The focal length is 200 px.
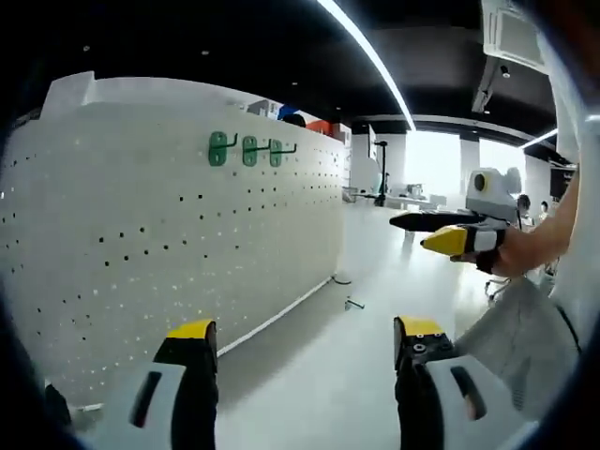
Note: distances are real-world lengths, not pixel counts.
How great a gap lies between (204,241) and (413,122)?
5627mm

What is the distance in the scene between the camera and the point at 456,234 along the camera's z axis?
5.56 inches

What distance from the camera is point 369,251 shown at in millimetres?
749

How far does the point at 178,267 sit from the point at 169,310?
60mm

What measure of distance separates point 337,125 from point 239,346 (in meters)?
4.828

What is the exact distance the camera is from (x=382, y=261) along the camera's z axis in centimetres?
65.6

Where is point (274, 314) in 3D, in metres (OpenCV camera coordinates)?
(-0.058, 0.170, 0.369)

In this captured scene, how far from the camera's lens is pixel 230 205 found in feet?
0.822

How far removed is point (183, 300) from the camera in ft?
0.689

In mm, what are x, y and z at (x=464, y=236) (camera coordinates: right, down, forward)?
(148, 7, 138)

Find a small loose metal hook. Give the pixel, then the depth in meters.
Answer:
[353, 303], 0.423 meters

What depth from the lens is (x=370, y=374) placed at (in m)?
0.234

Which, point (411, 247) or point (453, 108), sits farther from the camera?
point (453, 108)

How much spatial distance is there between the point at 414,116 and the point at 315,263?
5.068 m

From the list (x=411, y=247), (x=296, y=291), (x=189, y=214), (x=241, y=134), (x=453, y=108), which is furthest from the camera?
(x=453, y=108)

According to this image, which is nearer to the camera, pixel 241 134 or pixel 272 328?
pixel 241 134

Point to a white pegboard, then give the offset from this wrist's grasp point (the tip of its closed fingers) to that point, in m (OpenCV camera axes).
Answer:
(141, 234), offset (-0.170, -0.045, 0.035)

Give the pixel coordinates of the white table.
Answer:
(309, 384)

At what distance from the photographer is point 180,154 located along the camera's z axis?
180 millimetres

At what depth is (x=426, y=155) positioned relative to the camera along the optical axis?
412.5 centimetres
